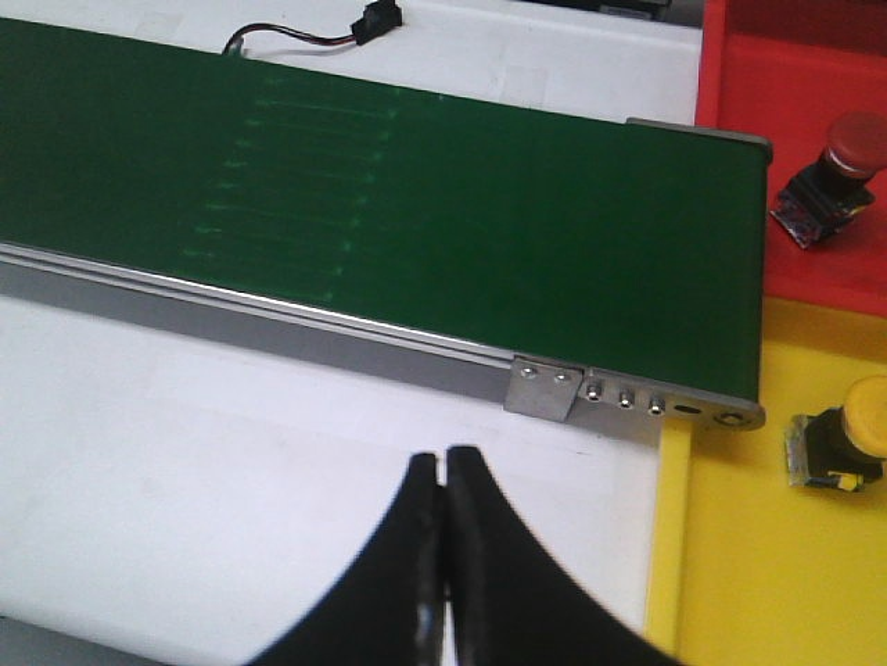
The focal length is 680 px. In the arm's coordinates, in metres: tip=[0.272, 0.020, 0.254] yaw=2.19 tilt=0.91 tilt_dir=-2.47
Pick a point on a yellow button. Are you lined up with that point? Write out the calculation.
Yellow button: pixel (866, 396)
Where the gripper would land if lowered straight down: (489, 648)
Error right in the picture ≈ 0.169 m
Error up in the picture ≈ 0.084 m
Picture right, in the arm's axes = (cos(yaw), sin(yaw)) = (cos(2.19), sin(2.19)) = (-0.580, 0.814)
Picture up, in the arm's axes = (-sin(yaw), cos(yaw)) = (-0.814, -0.580)
Move = error right · picture right + error up · picture up = 0.169 · (-0.580, 0.814) + 0.084 · (-0.814, -0.580) = (-0.166, 0.089) m
Target = tip + move = (0.272, 0.020) + (-0.166, 0.089) = (0.106, 0.109) m
Distance to move = √((-0.166)² + 0.089²) = 0.188 m
Lined up (within 0.02 m)? 0.188 ≥ 0.02, so no
